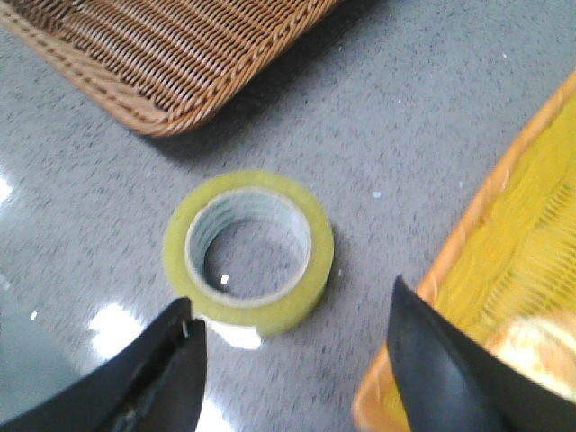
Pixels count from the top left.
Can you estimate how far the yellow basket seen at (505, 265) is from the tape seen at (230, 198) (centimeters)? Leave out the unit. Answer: 19.8
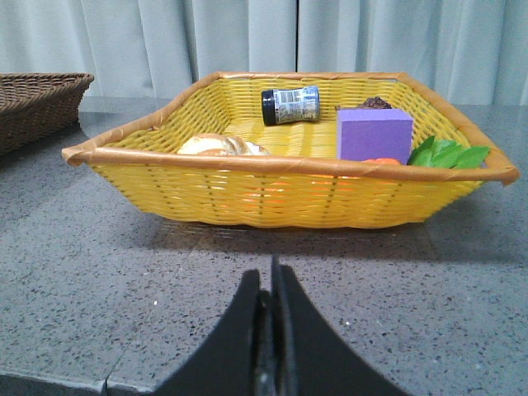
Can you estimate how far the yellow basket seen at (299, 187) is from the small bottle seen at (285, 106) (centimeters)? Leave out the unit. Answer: 30.8
